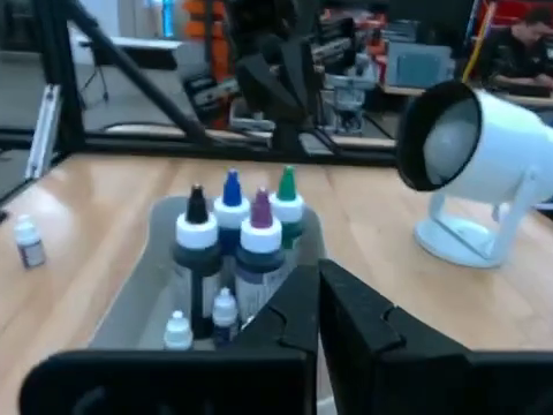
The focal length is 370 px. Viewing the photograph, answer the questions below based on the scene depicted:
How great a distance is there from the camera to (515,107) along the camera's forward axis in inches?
13.66

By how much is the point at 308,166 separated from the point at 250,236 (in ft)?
1.386

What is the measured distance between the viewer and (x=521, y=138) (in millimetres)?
333

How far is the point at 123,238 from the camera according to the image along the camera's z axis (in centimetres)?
40.7

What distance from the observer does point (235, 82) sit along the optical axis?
377 millimetres

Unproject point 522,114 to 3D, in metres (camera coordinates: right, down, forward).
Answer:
(0.231, -0.087, 0.346)

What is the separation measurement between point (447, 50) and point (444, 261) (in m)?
2.032

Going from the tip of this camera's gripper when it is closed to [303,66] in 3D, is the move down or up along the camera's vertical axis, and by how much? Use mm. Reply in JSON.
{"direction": "up", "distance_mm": 156}

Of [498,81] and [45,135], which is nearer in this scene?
[45,135]

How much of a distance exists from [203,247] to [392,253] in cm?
24.8

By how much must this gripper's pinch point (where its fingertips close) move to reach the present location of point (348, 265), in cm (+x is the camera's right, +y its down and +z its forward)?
(6.3, 4.2, 27.9)

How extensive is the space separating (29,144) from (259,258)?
1.869 ft

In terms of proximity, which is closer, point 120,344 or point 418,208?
point 120,344

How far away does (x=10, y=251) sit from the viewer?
0.369 m

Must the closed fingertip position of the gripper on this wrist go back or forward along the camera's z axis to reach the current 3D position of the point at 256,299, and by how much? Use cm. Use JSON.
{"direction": "forward", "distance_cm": 13.8}

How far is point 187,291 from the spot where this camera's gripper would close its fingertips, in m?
0.167

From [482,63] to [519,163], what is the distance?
109.17 inches

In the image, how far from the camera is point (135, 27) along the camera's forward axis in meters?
4.198

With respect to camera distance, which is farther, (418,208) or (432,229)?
(418,208)

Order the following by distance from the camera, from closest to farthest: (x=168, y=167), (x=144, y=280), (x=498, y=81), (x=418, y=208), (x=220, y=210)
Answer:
(x=220, y=210)
(x=144, y=280)
(x=418, y=208)
(x=168, y=167)
(x=498, y=81)

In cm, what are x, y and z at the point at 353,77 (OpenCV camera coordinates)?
(42.2, -71.4, 205.0)

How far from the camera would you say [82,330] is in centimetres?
28.6

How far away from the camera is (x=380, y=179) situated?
616mm

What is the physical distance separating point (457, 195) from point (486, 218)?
19.1cm

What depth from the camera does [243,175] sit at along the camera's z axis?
0.586 metres

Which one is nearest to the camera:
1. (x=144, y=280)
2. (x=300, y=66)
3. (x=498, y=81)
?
(x=144, y=280)

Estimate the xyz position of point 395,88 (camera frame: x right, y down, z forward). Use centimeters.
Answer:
(67.3, -67.4, 209.7)
